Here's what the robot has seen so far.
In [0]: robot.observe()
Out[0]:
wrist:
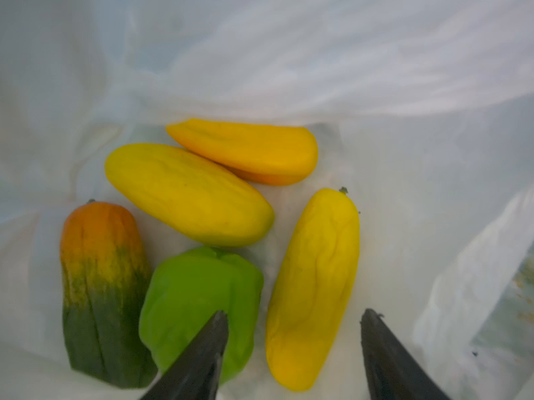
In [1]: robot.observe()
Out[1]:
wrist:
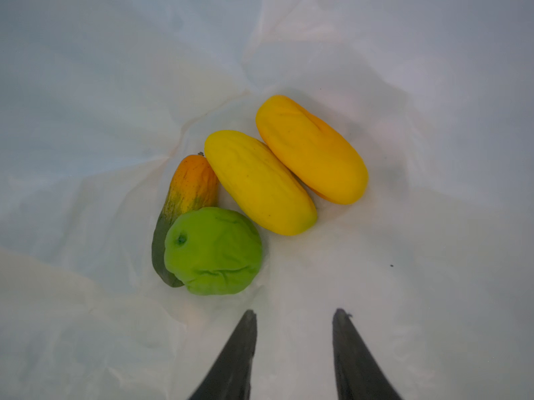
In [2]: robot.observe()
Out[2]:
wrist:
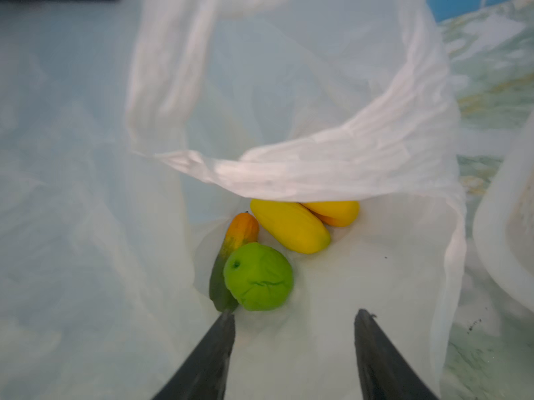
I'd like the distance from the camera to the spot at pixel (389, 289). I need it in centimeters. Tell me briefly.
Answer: The camera is 21.4 centimeters from the spot at pixel (389, 289).
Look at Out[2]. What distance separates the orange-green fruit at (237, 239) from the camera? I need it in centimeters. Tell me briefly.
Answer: Roughly 31.3 centimeters from the viewpoint.
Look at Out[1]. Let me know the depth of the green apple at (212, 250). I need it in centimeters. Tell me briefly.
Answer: 18.7 centimeters.
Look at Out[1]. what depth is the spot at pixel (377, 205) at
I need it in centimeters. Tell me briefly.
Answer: 17.9 centimeters, roughly.
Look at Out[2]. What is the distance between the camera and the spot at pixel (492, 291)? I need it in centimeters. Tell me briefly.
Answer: Looks like 16.7 centimeters.
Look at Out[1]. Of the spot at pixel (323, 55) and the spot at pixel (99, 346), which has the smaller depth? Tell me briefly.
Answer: Going with the spot at pixel (323, 55).
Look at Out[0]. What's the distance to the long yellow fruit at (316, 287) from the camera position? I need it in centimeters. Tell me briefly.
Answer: Roughly 13.2 centimeters from the viewpoint.
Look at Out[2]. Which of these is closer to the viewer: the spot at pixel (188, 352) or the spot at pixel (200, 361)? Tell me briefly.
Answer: The spot at pixel (200, 361) is closer.
